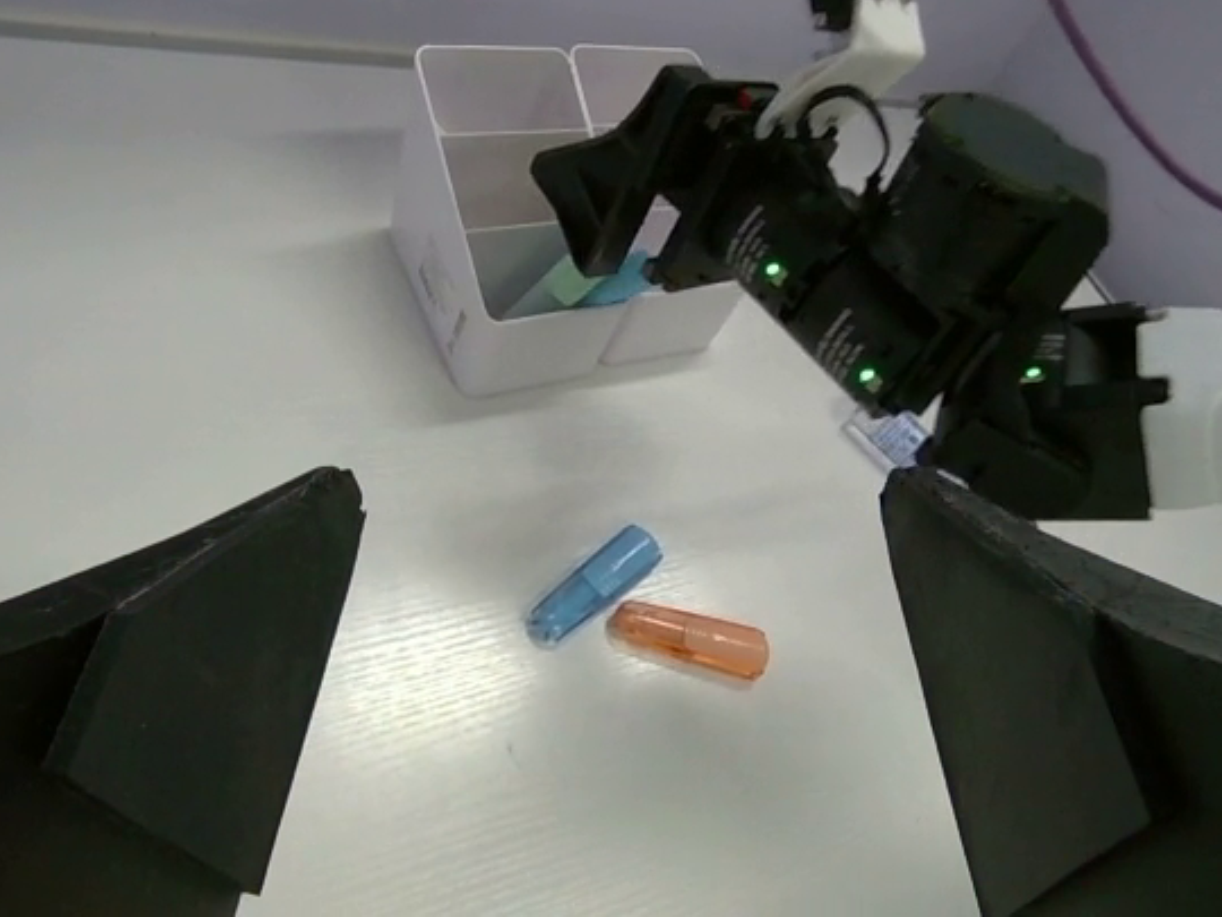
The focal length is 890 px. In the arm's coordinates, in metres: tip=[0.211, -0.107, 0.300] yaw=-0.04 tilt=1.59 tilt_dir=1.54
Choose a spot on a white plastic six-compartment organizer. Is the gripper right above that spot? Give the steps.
White plastic six-compartment organizer: pixel (517, 333)
Going straight down, the gripper lands at: (398, 864)
Error right in the image ≈ 0.011 m
Error up in the image ≈ 0.248 m
Image right, in the arm's axes = (cos(yaw), sin(yaw)) = (cos(-0.04), sin(-0.04)) = (0.999, -0.040)
Image up, in the arm's axes = (-sin(yaw), cos(yaw)) = (0.040, 0.999)
Move = error right · image right + error up · image up = 0.011 · (0.999, -0.040) + 0.248 · (0.040, 0.999) = (0.021, 0.247) m
Goal = tip + move = (0.211, -0.107) + (0.021, 0.247) = (0.232, 0.140) m
Distance to move = √(0.021² + 0.247²) = 0.248 m
Lined up (within 0.02 m)? 0.248 ≥ 0.02, so no
